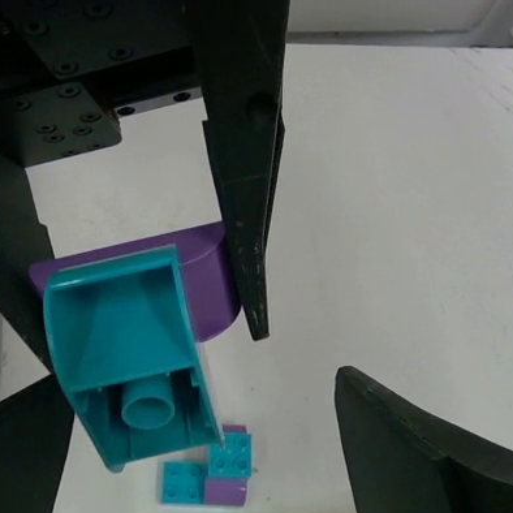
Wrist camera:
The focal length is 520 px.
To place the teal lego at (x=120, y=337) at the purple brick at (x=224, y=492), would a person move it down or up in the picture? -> Down
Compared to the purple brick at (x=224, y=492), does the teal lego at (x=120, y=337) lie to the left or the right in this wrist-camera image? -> Left
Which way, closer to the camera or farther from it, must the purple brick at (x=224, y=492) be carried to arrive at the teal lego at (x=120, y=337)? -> Closer
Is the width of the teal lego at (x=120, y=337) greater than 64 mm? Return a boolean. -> False
